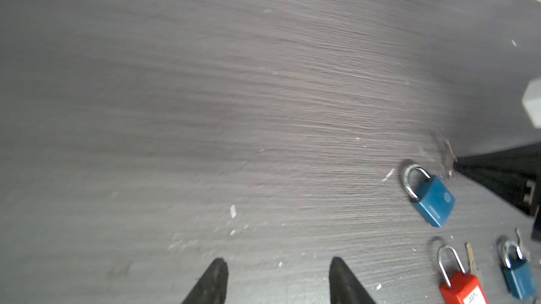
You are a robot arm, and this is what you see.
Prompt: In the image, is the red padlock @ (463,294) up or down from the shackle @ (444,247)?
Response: Down.

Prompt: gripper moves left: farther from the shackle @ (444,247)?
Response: Yes.

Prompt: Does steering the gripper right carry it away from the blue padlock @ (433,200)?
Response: No.

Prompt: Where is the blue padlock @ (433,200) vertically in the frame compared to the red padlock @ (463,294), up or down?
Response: Up.

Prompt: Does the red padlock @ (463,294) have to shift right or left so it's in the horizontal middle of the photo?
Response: Left.

